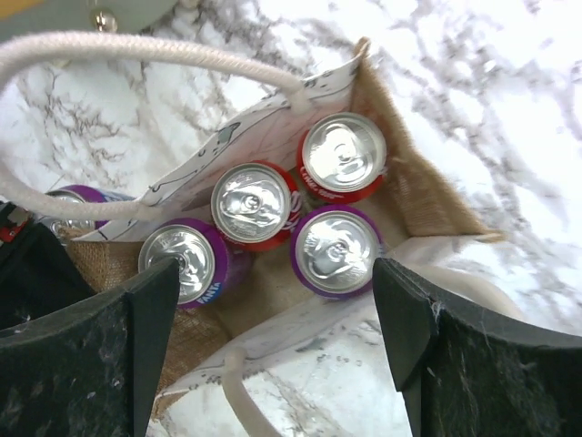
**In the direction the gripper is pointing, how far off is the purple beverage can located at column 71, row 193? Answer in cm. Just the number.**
9.9

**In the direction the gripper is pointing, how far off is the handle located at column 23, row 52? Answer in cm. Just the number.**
4.0

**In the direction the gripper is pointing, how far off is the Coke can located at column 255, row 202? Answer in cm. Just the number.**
8.2

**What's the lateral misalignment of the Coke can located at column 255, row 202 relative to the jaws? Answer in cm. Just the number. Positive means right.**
-1.7

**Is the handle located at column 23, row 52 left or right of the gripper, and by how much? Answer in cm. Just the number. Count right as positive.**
-8.3

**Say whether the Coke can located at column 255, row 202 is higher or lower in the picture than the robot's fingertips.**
higher

